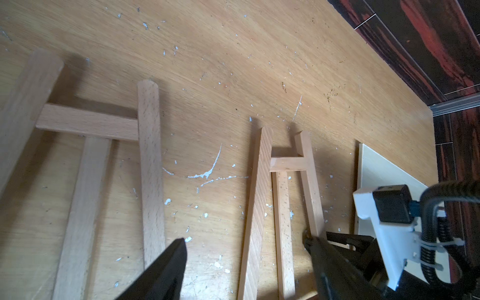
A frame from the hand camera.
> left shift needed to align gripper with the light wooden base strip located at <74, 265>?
yes
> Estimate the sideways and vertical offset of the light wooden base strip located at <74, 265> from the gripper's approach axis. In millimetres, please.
Move 141 mm left and 51 mm down.
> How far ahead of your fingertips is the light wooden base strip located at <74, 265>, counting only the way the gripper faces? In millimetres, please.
Roughly 21 mm ahead of the tips.
